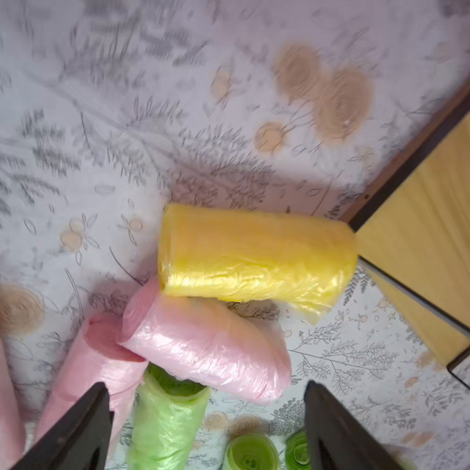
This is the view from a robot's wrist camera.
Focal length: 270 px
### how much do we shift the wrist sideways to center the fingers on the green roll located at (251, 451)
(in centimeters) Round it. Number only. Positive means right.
4

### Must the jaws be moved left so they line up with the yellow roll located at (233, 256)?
nope

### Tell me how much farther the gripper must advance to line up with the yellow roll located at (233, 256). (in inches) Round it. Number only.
3

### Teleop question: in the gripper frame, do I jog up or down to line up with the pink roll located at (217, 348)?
down

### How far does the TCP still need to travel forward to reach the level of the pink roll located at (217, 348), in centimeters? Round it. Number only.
7

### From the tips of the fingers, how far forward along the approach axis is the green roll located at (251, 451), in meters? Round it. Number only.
0.10

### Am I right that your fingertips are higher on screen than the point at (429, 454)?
yep

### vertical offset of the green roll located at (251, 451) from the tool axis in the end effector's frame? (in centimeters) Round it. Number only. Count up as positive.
-24

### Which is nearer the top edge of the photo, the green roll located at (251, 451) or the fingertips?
the fingertips

